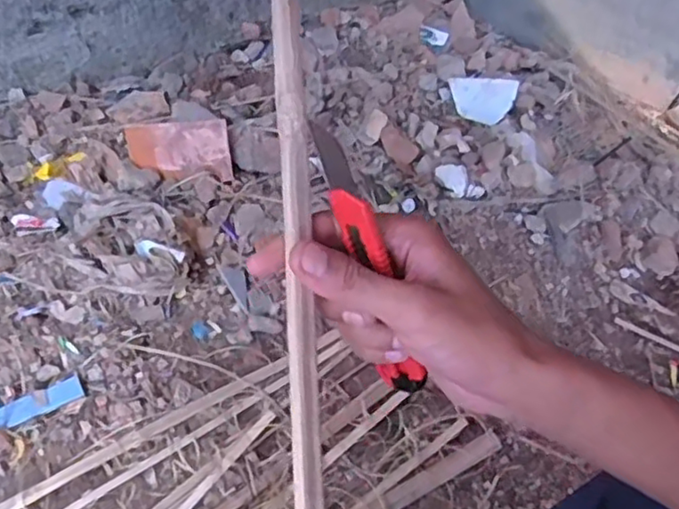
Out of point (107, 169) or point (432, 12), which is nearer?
point (107, 169)

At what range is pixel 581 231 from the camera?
4.081 ft

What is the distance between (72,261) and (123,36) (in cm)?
60.6

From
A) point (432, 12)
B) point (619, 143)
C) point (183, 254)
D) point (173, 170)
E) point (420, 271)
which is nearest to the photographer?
point (420, 271)

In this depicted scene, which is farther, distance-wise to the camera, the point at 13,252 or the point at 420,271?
the point at 13,252

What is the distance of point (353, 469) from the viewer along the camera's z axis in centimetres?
94.6

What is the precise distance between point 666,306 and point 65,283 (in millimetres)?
1061

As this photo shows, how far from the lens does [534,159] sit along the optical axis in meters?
1.34

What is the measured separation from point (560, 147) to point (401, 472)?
79.0cm

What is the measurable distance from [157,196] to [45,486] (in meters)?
0.52

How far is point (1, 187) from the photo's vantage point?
1265mm

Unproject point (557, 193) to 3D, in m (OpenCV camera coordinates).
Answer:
(0.440, -0.123, 1.309)

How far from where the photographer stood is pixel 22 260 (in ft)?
3.67

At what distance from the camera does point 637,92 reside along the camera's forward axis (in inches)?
57.54

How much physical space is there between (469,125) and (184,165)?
2.098 feet

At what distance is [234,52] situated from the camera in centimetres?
158.0

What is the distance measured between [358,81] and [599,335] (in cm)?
78.4

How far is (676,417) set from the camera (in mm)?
332

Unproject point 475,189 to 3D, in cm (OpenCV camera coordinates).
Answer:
(28.1, -13.5, 133.8)

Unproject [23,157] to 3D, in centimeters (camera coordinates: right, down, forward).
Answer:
(-63.9, -19.7, 131.7)

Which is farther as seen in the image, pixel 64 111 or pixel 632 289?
pixel 64 111

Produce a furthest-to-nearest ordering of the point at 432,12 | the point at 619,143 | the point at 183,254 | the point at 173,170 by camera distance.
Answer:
the point at 432,12
the point at 619,143
the point at 173,170
the point at 183,254

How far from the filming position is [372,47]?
1.59 metres
